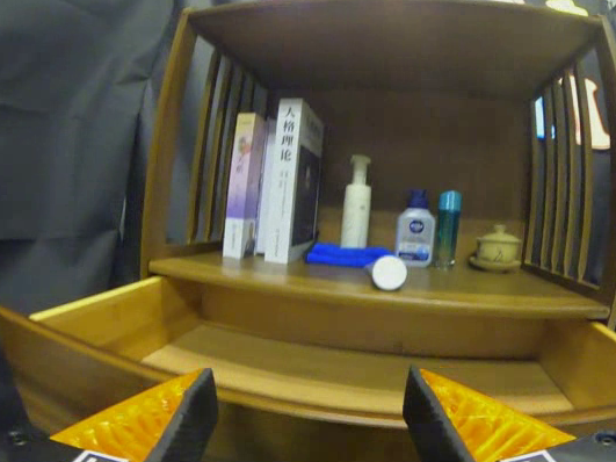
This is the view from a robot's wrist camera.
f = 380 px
The spot at <419, 289> vs the spot at <607, 341>: how much deeper into the scene is the first? Measure in metres. Tell me briefly.
=> Looks like 0.136 meters.
The spot at <265, 80> vs the spot at <592, 358>: how much deeper into the scene is the first? Measure in metres. Tell me briefly.
=> Looks like 0.392 meters.
The spot at <64, 43> vs the spot at <210, 246>: how much deeper into the scene is the first? Measure in metres. Tell me briefly.
=> Looks like 0.181 meters.
what depth is the spot at <543, 226> at
Measure in metres. Answer in a sentence.
=> It's roughly 0.542 meters from the lens.
